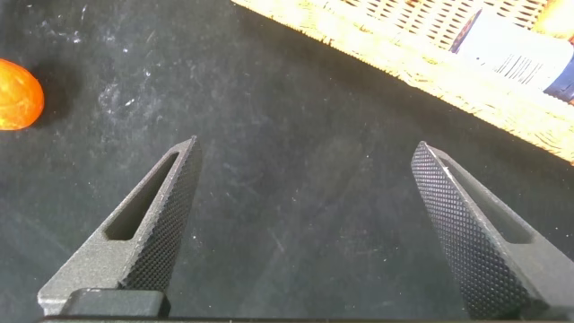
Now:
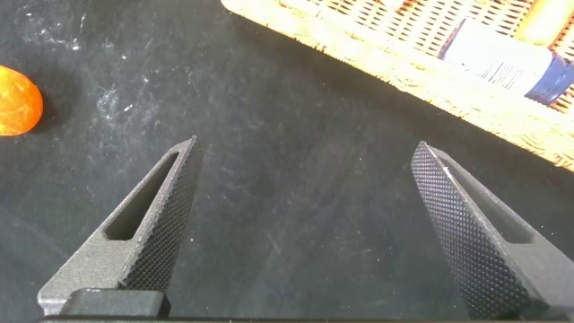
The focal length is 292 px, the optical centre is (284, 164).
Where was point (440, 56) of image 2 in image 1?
[453, 50]
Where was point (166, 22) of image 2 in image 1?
[168, 14]
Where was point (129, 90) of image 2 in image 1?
[131, 84]
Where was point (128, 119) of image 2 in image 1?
[130, 114]
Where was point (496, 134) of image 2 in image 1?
[510, 131]
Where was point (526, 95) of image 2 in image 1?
[544, 91]
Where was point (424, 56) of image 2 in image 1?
[436, 50]
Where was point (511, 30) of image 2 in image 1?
[529, 22]
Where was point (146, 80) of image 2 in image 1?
[148, 74]
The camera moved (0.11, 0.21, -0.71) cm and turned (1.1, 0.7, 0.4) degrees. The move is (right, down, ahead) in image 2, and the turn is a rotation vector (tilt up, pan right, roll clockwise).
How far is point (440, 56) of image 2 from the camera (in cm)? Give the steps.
Match in image 1: (453, 50)
Lens distortion: small
Corrected for the turn = (453, 50) rotated by (-1.1, -0.7, -0.4) degrees = (446, 56)
Parallax in x = 446 − 440 = 6 px, too small to triangulate
Depth ≈ 22.6 cm
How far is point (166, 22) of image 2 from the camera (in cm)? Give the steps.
Match in image 1: (168, 14)
Lens distortion: small
Corrected for the turn = (168, 14) rotated by (-1.1, -0.7, -0.4) degrees = (164, 21)
Parallax in x = 164 − 166 = -2 px, too small to triangulate
Depth ≈ 31.6 cm
